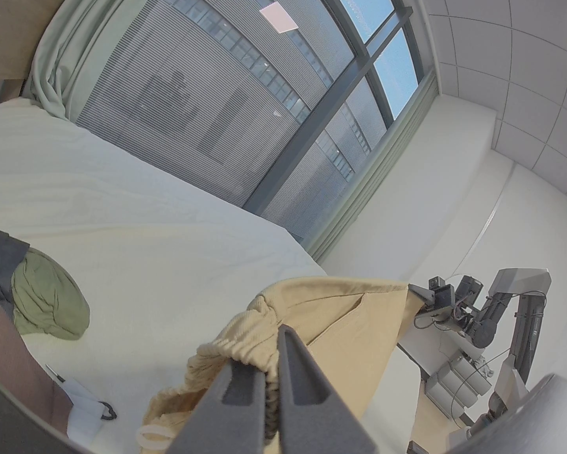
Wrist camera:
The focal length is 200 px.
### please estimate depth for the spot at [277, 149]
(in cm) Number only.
150.2

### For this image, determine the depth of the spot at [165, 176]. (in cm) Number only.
87.5

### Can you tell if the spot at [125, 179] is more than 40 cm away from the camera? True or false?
True.

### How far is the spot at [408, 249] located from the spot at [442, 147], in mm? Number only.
1196

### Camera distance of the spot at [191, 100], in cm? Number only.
96.7

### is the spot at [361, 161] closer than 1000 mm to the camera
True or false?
False.

